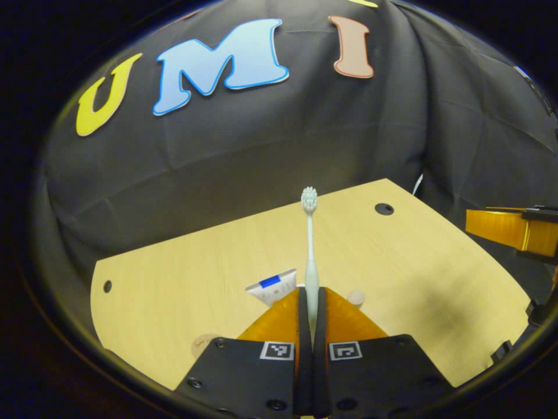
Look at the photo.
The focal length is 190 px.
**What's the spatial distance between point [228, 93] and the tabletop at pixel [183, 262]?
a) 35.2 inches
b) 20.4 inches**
b) 20.4 inches

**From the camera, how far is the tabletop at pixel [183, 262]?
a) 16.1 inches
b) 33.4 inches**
a) 16.1 inches

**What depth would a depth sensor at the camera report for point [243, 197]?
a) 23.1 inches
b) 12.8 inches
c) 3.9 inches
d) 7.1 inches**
a) 23.1 inches

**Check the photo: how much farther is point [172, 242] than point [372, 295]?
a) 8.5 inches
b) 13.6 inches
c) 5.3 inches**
a) 8.5 inches

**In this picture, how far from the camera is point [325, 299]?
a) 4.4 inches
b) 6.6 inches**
a) 4.4 inches

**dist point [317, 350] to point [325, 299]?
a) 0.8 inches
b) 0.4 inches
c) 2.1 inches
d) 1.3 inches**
c) 2.1 inches

